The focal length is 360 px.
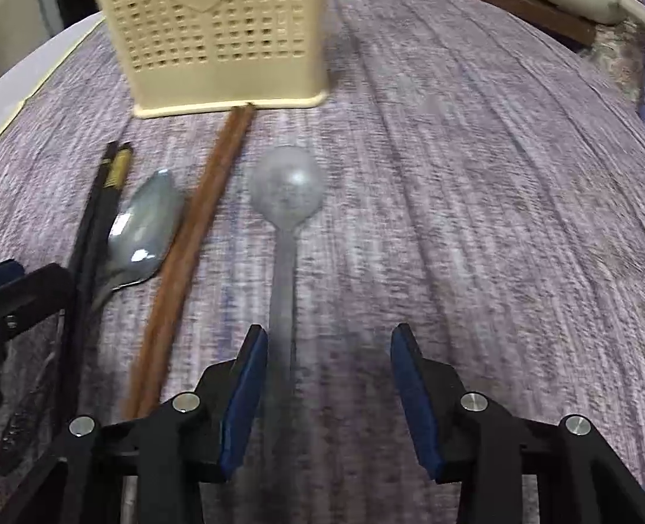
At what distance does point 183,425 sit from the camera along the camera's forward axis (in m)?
0.07

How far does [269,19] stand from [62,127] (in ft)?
0.59

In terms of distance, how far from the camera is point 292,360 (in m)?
0.13

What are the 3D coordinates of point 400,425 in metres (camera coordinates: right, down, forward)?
(0.026, 0.056, 0.113)

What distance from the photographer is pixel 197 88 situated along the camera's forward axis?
19.7 centimetres

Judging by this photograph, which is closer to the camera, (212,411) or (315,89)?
(212,411)

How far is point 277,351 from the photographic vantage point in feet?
0.42

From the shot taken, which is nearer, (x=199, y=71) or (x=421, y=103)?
(x=199, y=71)

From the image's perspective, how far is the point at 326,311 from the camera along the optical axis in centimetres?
13.7

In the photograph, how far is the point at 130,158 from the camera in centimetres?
18.4

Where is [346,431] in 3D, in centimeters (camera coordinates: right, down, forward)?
(0.8, 5.7, 11.3)

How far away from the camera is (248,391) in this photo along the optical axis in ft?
0.30

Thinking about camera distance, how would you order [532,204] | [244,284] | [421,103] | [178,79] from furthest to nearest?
1. [421,103]
2. [178,79]
3. [532,204]
4. [244,284]

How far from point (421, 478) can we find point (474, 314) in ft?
0.22

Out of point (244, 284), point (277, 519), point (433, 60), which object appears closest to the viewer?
point (277, 519)

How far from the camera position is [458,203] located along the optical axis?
16.8 cm

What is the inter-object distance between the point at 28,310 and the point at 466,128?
0.24m

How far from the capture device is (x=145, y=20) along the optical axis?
0.501 ft

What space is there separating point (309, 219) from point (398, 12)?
0.31m

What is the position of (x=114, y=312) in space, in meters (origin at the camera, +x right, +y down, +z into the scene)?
(-0.088, 0.022, 0.135)

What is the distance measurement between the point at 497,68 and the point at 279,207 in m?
0.24

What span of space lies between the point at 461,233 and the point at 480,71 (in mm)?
184
